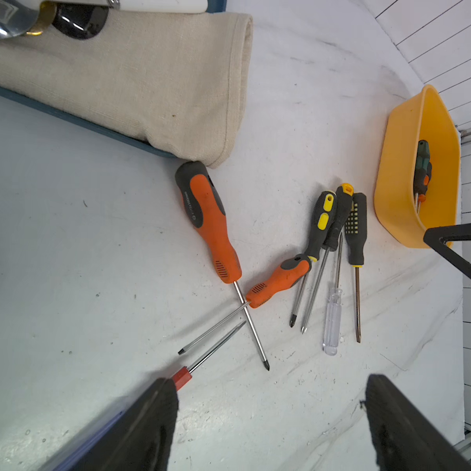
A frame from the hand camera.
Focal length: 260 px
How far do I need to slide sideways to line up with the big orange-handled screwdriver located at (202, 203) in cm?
About 4.6 centimetres left.
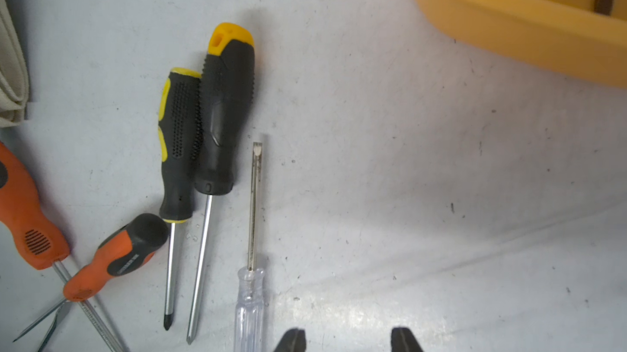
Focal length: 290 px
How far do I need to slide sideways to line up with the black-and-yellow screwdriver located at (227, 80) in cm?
About 6.4 centimetres left.
